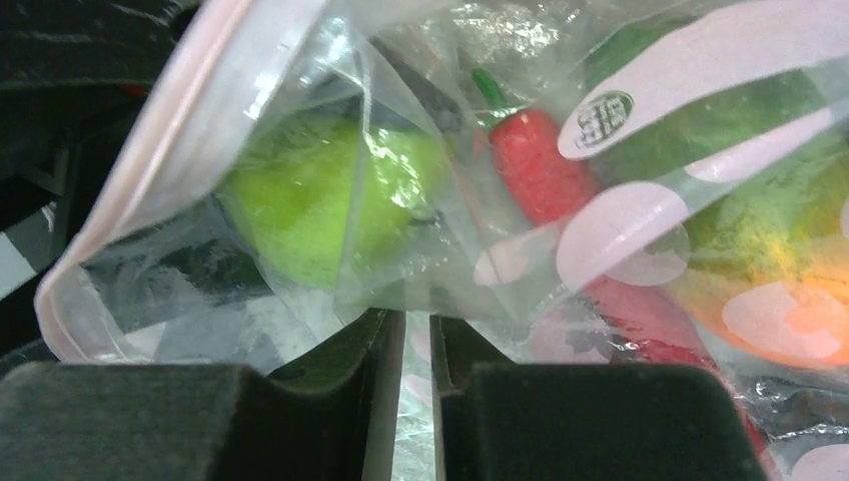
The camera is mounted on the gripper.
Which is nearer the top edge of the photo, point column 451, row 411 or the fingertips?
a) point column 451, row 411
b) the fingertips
b
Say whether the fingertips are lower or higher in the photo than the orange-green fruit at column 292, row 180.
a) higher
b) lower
b
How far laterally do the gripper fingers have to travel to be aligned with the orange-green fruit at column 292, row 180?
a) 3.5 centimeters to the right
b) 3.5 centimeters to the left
b
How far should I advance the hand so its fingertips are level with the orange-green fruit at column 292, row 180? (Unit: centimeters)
1.2 centimeters
